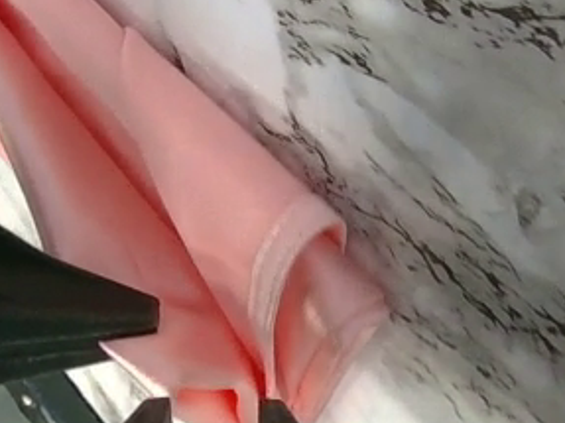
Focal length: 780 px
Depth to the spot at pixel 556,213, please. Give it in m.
It's about 0.120 meters away.

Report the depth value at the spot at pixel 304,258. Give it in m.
Roughly 0.157 meters from the viewpoint.

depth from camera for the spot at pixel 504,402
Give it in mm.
About 145 millimeters.

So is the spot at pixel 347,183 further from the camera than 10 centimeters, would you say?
Yes.

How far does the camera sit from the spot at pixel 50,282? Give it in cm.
Maybe 17.1 centimeters.

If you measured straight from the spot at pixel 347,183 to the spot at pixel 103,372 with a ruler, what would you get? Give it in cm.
roughly 22.1 centimeters

